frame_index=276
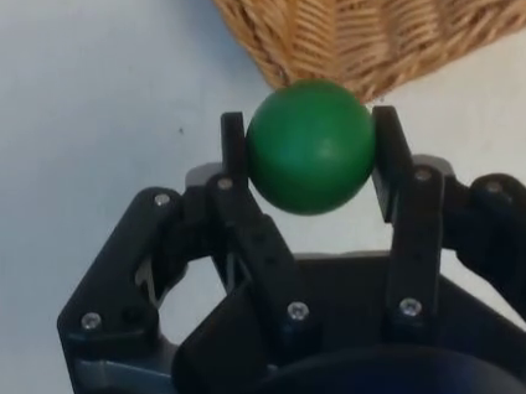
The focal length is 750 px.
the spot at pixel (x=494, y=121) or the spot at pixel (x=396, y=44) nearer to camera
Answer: Of the spot at pixel (x=494, y=121) and the spot at pixel (x=396, y=44), the lower depth value goes to the spot at pixel (x=396, y=44).
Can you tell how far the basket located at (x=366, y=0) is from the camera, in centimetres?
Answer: By my estimate, the basket located at (x=366, y=0) is 37.6 cm from the camera.
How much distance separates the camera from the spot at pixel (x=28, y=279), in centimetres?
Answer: In camera coordinates, the spot at pixel (x=28, y=279) has a depth of 50.5 cm.
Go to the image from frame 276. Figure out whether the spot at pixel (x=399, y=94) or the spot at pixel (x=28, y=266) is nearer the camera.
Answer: In the comparison between the spot at pixel (x=28, y=266) and the spot at pixel (x=399, y=94), the closer to the camera is the spot at pixel (x=399, y=94).
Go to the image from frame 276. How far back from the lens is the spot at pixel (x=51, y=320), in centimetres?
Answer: The z-distance from the camera to the spot at pixel (x=51, y=320) is 52.4 cm.
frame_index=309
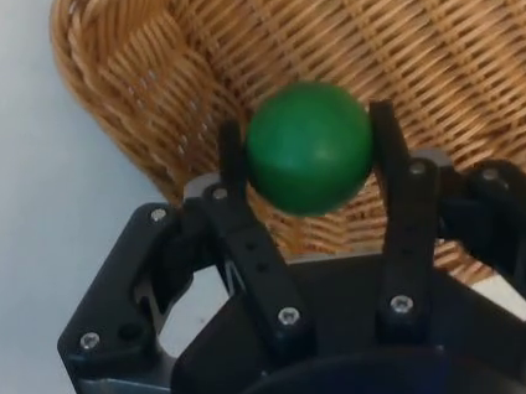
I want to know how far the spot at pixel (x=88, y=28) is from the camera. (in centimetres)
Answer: The z-distance from the camera to the spot at pixel (x=88, y=28) is 25.4 cm.
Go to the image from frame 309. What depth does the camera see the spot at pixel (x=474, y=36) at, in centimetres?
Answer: The scene depth at the spot at pixel (x=474, y=36) is 30.4 cm.
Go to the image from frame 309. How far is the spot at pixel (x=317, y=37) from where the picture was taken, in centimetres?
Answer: The distance from the camera to the spot at pixel (x=317, y=37) is 30.6 cm.
